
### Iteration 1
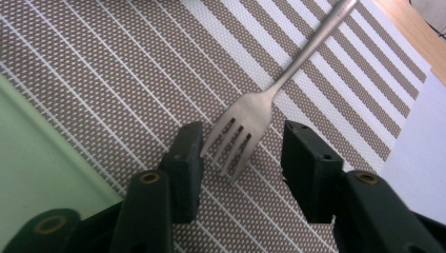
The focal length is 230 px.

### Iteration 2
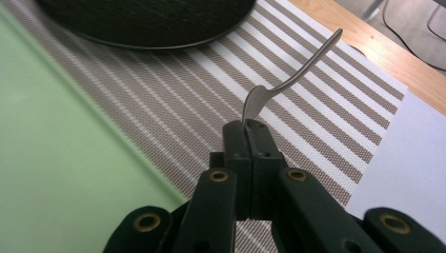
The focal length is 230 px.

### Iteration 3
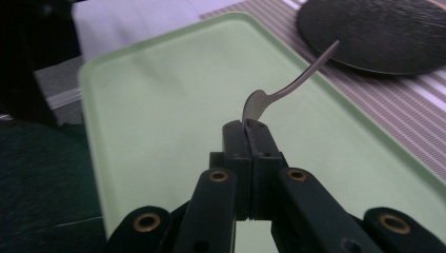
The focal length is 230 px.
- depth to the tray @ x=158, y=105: 10.8 in
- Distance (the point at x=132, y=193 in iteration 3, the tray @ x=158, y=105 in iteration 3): 4.2 in
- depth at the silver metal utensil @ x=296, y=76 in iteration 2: 8.3 in
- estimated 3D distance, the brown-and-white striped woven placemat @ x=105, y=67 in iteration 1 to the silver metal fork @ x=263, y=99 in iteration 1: 3.2 in
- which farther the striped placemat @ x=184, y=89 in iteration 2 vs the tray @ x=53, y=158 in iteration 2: the striped placemat
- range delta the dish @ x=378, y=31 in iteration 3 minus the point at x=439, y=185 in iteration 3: 5.1 in
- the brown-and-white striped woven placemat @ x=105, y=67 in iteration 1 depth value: 4.1 in
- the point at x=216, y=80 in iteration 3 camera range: 11.5 in
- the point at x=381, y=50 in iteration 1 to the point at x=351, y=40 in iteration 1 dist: 1.2 in
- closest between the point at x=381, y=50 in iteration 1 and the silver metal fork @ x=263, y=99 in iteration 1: the silver metal fork @ x=263, y=99 in iteration 1
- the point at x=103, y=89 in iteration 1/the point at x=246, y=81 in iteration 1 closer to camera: the point at x=103, y=89 in iteration 1
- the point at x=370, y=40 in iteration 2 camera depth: 11.4 in
